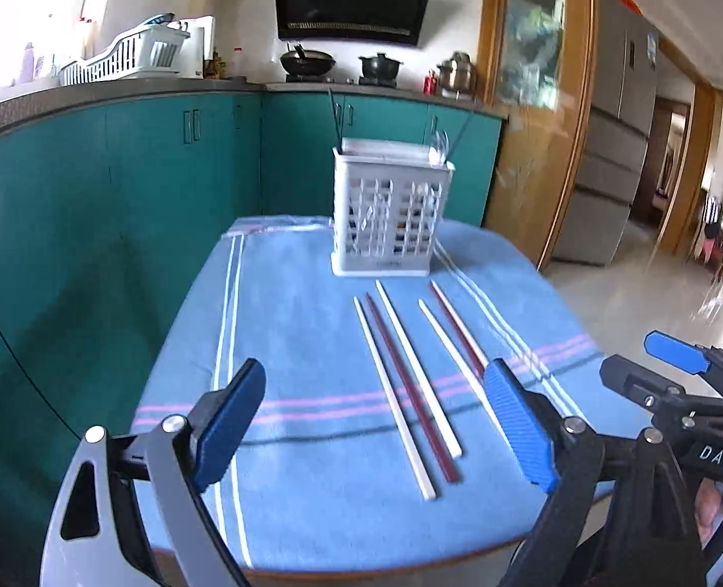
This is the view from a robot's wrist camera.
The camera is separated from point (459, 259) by 18 inches.
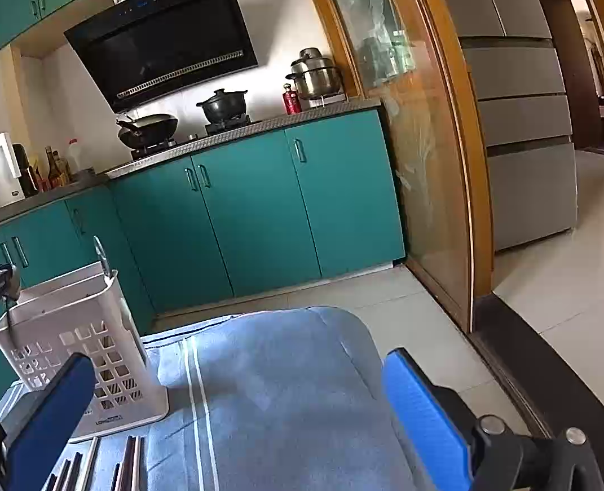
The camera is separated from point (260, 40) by 67 inches.
